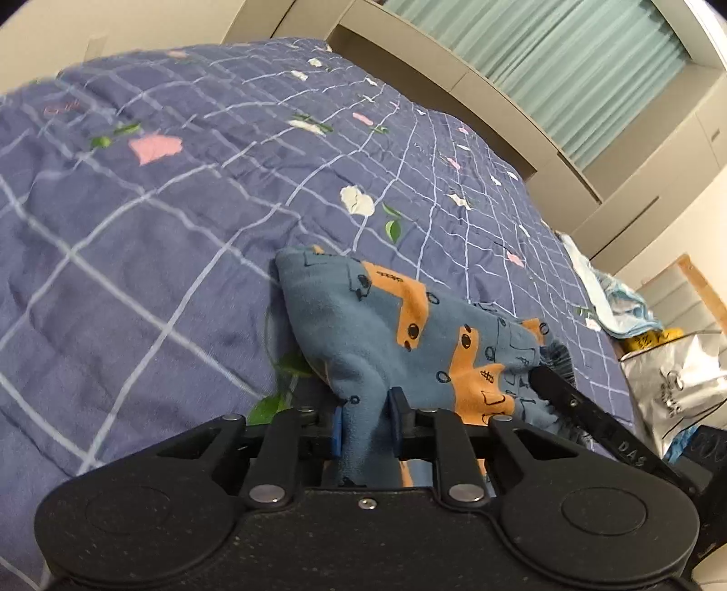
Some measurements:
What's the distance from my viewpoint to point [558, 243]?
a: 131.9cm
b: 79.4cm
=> b
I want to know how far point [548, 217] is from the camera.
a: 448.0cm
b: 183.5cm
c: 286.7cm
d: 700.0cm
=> b
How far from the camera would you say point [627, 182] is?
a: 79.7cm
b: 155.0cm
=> b
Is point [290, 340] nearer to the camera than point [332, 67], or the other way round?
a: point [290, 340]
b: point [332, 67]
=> a
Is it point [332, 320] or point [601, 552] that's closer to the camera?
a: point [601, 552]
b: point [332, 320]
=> a
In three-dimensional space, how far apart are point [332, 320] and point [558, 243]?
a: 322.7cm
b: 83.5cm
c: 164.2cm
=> b
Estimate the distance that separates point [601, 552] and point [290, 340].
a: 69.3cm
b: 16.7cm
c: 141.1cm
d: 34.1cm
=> b
